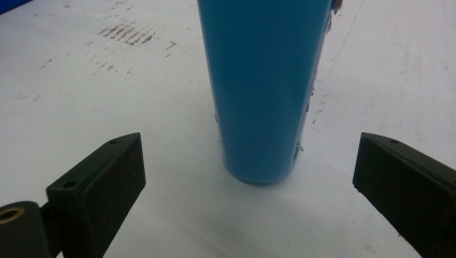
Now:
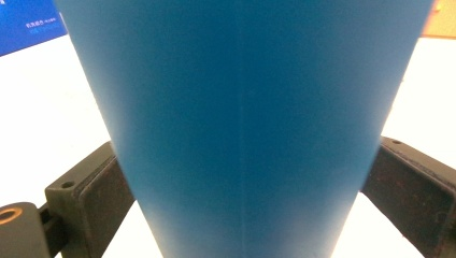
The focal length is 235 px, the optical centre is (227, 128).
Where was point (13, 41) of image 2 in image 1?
out of view
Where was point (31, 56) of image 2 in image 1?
out of view
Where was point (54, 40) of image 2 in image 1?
out of view
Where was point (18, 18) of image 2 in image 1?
out of view
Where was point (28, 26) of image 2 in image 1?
out of view
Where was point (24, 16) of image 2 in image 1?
out of view
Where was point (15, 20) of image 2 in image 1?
out of view
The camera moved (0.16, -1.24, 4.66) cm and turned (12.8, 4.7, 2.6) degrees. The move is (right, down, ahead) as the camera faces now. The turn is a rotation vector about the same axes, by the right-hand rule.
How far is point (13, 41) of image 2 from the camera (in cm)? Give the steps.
In image 1: out of view, so can't triangulate
Estimated depth ≈ 34.7 cm
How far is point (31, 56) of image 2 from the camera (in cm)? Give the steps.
In image 1: out of view, so can't triangulate
Estimated depth ≈ 33.4 cm
